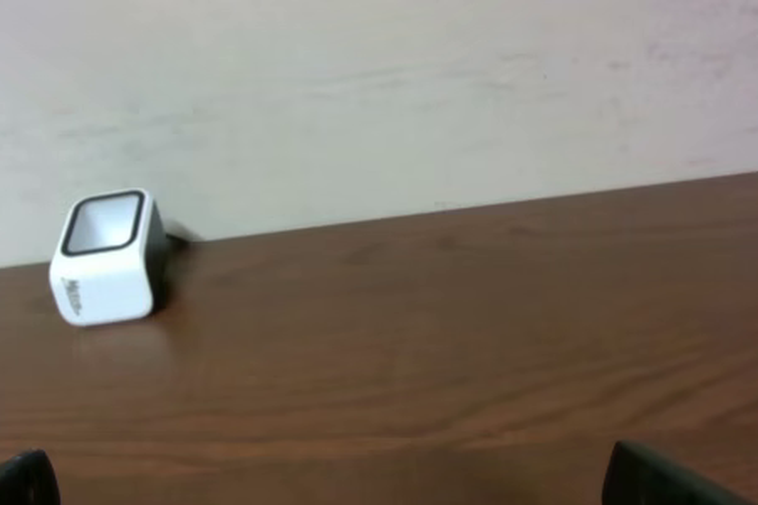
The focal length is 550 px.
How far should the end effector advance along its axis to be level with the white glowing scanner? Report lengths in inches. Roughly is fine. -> 14 inches
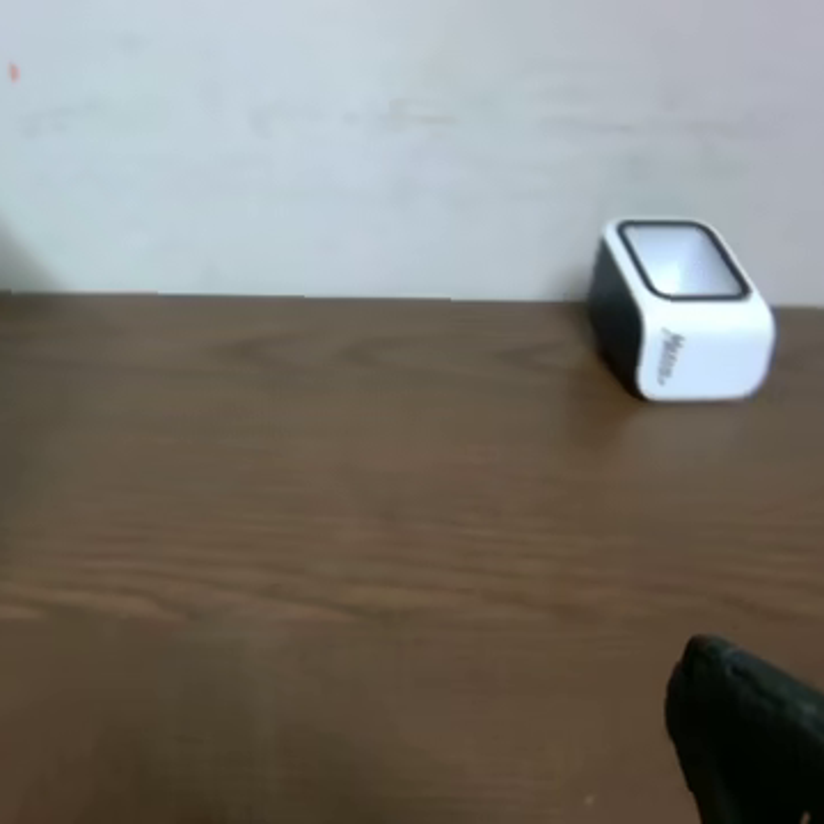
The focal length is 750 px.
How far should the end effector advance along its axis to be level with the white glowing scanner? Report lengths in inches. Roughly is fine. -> 14 inches
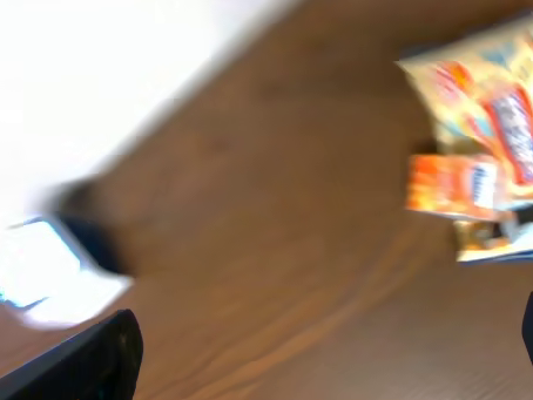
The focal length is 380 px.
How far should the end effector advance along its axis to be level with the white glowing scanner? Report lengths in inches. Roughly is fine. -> 10 inches
